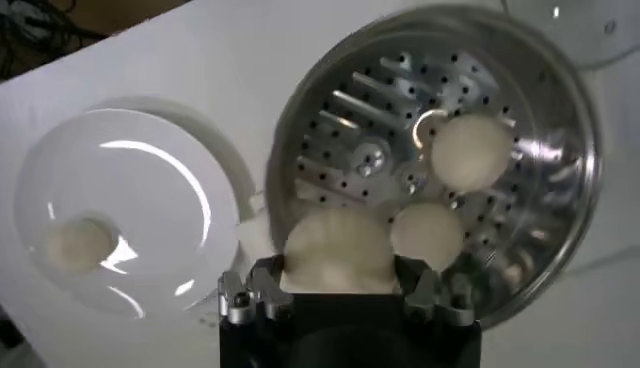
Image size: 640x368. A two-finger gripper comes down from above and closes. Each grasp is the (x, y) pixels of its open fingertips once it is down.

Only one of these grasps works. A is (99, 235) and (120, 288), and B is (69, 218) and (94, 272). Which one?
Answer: B

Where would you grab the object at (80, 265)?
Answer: [[68, 218], [90, 273]]

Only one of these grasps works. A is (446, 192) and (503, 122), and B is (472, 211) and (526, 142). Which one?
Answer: A

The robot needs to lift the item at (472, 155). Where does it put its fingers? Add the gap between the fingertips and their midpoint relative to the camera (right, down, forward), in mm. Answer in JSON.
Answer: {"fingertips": [[449, 193], [483, 108]], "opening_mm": 90, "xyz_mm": [145, -34, 332]}

